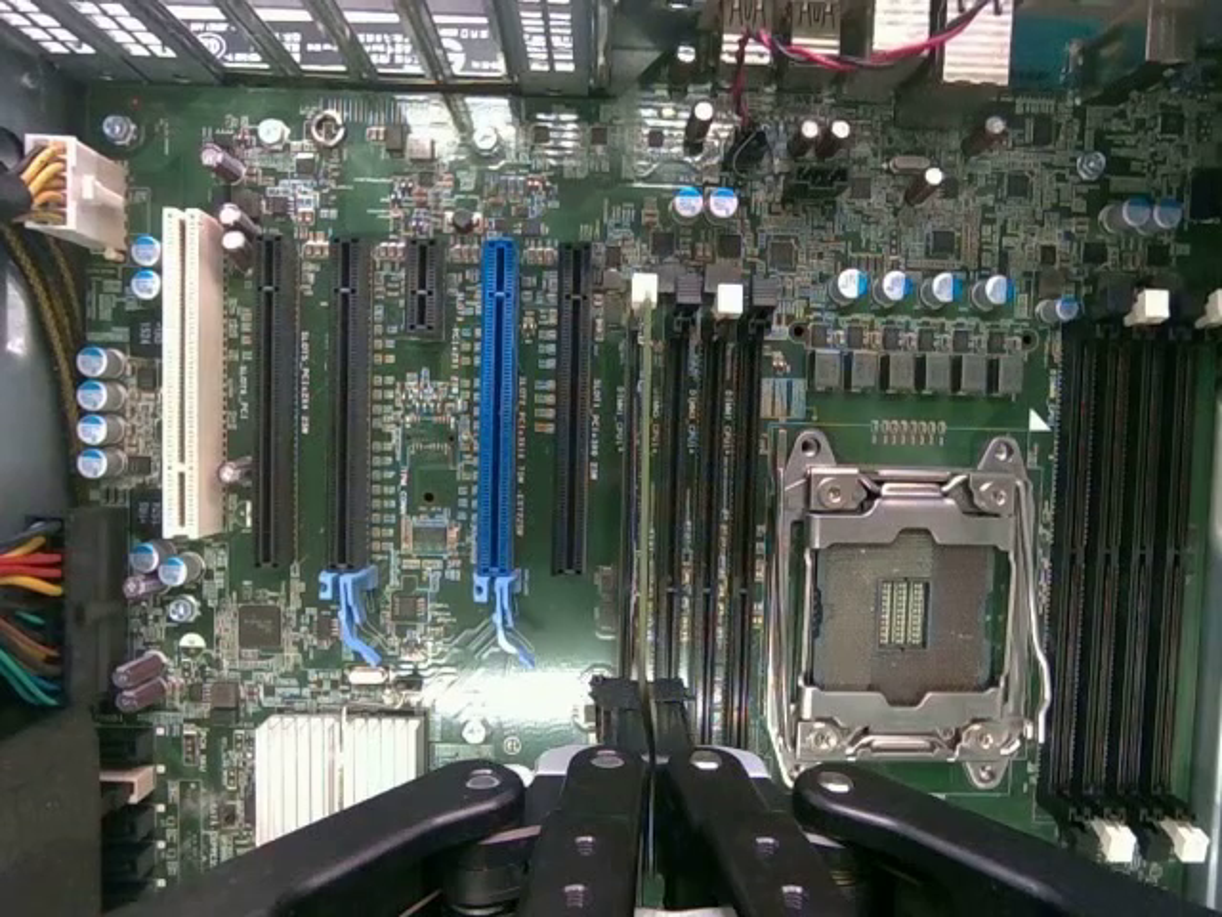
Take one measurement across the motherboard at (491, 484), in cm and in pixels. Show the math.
True span ≈ 32.2 cm
Edge pixels: (88, 484), (1205, 486)
Apparent span = √((1205 - 88)² + (486 - 484)²) = 1117 px
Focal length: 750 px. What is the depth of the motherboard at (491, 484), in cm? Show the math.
Depth = focal length × true span / apparent span = 750 × 32.2 / 1117 = 21.6 cm
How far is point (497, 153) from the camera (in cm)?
20.9
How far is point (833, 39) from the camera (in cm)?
19.4
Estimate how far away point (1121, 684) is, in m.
0.217
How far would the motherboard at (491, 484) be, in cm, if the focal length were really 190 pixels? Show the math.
Depth = focal length × true span / apparent span = 190 × 32.2 / 1117 = 5.5 cm
